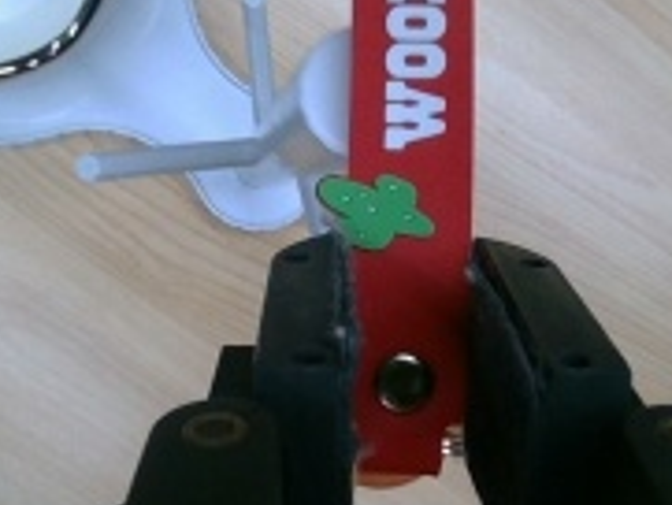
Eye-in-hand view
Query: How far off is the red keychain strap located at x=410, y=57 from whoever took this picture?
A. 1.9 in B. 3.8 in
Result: B
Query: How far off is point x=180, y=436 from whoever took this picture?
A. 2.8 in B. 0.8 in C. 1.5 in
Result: A
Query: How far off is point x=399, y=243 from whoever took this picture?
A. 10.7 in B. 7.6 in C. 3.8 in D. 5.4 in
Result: C
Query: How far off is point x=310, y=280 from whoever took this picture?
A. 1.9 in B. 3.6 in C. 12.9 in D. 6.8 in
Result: B
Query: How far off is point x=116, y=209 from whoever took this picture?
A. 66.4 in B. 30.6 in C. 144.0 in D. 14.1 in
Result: D
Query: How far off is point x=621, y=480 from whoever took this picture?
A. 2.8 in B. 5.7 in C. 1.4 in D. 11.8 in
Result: A
